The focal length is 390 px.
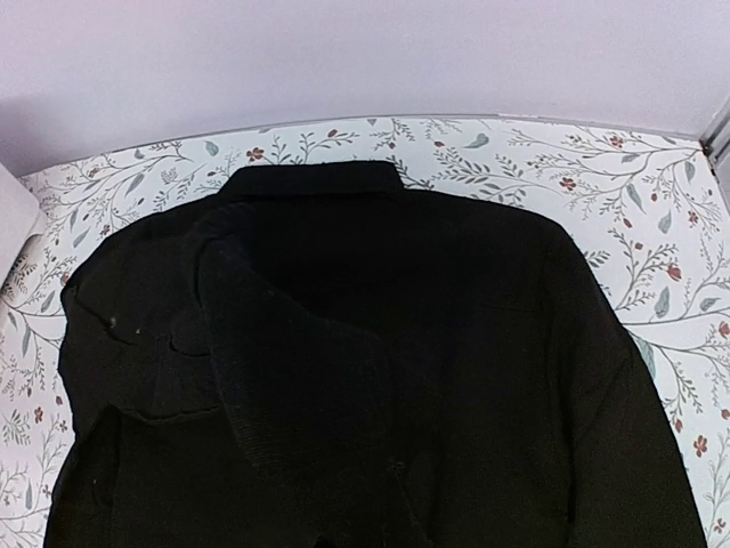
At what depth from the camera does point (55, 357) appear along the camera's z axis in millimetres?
302

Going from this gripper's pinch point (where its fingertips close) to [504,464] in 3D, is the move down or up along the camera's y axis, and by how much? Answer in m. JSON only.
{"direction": "down", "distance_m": 0.070}

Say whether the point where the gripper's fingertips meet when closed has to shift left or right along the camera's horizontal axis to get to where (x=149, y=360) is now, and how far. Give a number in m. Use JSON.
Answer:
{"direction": "left", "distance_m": 0.155}

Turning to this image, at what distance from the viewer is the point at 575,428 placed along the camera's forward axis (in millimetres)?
214

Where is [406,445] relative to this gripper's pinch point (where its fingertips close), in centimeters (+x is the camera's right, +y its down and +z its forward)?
(2.4, 5.8, 13.7)

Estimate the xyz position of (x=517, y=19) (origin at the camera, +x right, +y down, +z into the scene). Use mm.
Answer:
(126, -211, 262)

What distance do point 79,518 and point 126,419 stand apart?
103 mm

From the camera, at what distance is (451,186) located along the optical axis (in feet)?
1.058

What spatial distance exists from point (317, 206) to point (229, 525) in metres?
0.247

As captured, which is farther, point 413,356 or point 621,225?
point 621,225

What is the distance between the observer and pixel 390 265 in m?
0.279

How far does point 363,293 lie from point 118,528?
0.276 m

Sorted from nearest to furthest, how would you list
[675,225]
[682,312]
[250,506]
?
1. [250,506]
2. [682,312]
3. [675,225]

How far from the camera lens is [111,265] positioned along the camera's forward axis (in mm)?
264

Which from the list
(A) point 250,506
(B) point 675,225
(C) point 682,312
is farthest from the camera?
(B) point 675,225

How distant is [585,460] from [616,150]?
0.960ft

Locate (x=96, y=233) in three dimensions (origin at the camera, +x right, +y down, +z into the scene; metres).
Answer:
(-0.297, -0.042, 0.355)

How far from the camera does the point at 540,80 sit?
318 mm

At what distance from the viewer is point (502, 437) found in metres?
0.226

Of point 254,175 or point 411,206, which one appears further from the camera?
point 254,175

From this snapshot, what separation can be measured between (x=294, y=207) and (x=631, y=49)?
1.118ft

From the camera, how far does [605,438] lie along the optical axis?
0.200 metres

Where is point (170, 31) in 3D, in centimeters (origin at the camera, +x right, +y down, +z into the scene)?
(-17.9, -21.9, 27.6)

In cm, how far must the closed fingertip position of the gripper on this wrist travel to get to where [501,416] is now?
16.9

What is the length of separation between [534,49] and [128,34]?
1.236 ft

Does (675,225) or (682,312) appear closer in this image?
(682,312)

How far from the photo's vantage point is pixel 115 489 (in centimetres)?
23.3
